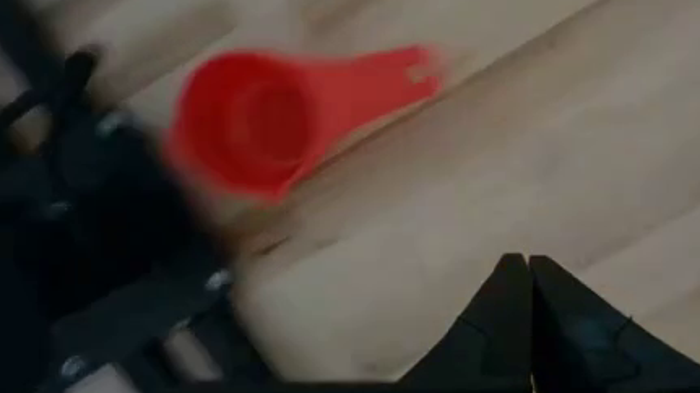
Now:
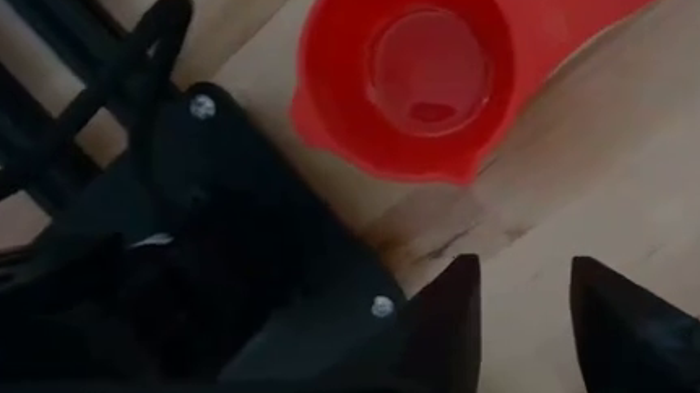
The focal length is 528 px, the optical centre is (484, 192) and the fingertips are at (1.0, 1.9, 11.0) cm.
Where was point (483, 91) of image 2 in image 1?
[304, 144]
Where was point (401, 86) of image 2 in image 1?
[250, 132]
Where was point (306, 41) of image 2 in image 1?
[178, 98]
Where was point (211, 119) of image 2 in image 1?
[112, 134]
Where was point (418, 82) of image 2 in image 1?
[261, 130]
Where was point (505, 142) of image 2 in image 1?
[321, 180]
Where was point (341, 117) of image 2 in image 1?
[199, 149]
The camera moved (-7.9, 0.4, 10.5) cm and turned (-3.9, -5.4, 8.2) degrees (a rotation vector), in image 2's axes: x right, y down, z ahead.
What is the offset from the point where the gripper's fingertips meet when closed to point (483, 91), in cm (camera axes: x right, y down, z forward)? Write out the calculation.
Match in image 1: (304, 144)
Lens distortion: small
With the camera's turn undone = (304, 144) rotated by (3.9, 5.4, -8.2) degrees = (349, 132)
Disparity in x = 349 − 483 = -134 px
Pixels from centre = 349 − 484 = -135 px
Depth = (focal length × move right − pixels from centre × move ahead) ÷ disparity = (528 × (-7.9) − (-135) × 10.5) ÷ (-134) = (-4171.2 − (-1417.5)) ÷ (-134) = -2753.7 ÷ (-134) = 20.5 cm
Right of the camera = (x − centre x) × depth ÷ focal length = (483 − 484) × 20.5 ÷ 528 = 0.0 cm
Down from the camera = (y − centre y) × depth ÷ focal length = (91 − 192) × 20.5 ÷ 528 = -3.9 cm
Offset = (right, down, depth) − fingertips = (0.0, -3.9, 20.5) − (1.0, 1.9, 11.0) = (-1.0, -5.8, 9.5) cm
Between the fingers? no
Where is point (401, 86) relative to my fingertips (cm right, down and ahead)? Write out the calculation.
Match in image 1: (250, 132)
Lens distortion: small
With the camera's turn undone = (250, 132) rotated by (3.9, 5.4, -8.2) degrees = (297, 128)
Disparity in x = 297 − 401 = -104 px
Pixels from centre = 297 − 484 = -187 px
Depth = (focal length × move right − pixels from centre × move ahead) ÷ disparity = (528 × (-7.9) − (-187) × 10.5) ÷ (-104) = (-4171.2 − (-1963.5)) ÷ (-104) = -2207.7 ÷ (-104) = 21.2 cm
Right of the camera = (x − centre x) × depth ÷ focal length = (401 − 484) × 21.2 ÷ 528 = -3.3 cm
Down from the camera = (y − centre y) × depth ÷ focal length = (86 − 192) × 21.2 ÷ 528 = -4.3 cm
Offset = (right, down, depth) − fingertips = (-3.3, -4.3, 21.2) − (1.0, 1.9, 11.0) = (-4.3, -6.2, 10.2) cm
Between the fingers? no
